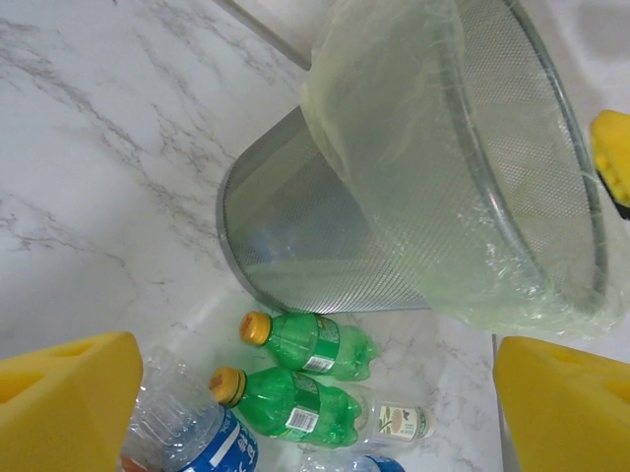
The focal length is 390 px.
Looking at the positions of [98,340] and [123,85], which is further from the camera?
[123,85]

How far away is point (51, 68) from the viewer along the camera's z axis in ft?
1.08

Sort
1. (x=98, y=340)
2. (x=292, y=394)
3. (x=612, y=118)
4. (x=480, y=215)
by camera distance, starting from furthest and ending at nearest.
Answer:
(x=292, y=394), (x=612, y=118), (x=480, y=215), (x=98, y=340)

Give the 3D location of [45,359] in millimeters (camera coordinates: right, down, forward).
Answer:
(-54, 25, 77)

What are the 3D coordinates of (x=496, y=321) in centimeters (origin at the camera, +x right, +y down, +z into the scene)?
(11.4, 5.4, 23.8)

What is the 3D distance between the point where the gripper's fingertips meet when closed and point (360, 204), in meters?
0.16

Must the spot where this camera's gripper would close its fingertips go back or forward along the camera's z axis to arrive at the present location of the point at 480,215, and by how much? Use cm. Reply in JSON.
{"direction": "forward", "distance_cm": 9.6}

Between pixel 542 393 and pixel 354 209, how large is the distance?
19.0cm

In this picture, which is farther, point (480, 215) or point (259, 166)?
point (259, 166)

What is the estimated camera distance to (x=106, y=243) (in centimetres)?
32.6

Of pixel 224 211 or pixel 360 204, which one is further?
pixel 224 211

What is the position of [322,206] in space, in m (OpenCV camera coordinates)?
(0.006, -0.021, 0.281)

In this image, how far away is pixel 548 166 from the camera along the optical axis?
37.2cm

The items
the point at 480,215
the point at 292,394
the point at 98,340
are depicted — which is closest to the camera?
the point at 98,340

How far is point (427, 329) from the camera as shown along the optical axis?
2.011 feet

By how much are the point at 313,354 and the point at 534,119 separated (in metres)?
0.31

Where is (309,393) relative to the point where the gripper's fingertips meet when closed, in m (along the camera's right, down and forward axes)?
(-0.005, 0.118, 0.261)

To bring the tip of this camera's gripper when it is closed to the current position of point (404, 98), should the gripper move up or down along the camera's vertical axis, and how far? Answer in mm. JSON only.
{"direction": "up", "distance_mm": 101}

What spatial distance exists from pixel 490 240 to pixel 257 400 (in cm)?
24.3

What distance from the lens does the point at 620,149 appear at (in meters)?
0.24

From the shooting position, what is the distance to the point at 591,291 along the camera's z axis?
0.28 metres

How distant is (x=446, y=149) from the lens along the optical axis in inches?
7.44

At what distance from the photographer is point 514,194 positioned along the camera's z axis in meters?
0.40

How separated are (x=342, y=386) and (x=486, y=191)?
0.992ft

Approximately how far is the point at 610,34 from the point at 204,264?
59.7cm

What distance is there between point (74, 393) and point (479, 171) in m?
0.18

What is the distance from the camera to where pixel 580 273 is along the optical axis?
1.006 feet
